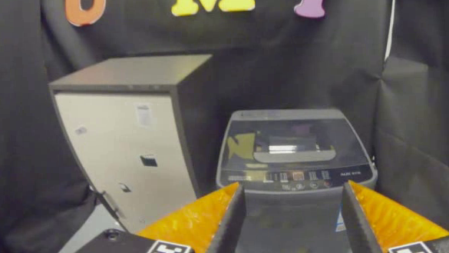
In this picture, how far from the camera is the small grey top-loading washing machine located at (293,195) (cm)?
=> Close to 48.5 cm.
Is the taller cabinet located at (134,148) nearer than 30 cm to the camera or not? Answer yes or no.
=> no
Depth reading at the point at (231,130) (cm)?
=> It's roughly 75.5 cm from the lens.
